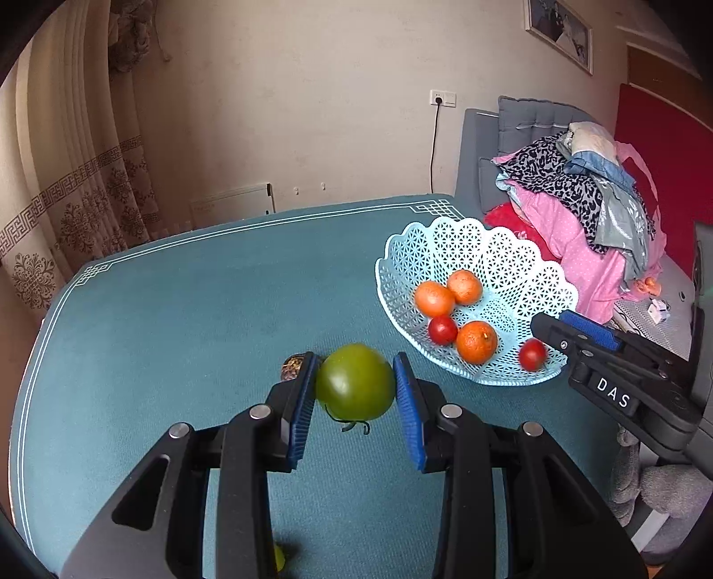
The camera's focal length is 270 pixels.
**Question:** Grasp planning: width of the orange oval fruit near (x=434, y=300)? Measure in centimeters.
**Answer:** about 4.0 cm

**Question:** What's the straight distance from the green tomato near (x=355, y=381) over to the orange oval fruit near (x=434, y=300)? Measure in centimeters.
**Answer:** about 16.9 cm

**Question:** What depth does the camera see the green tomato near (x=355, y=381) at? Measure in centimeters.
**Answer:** about 10.3 cm

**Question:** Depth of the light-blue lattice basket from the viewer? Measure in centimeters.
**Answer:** about 28.3 cm

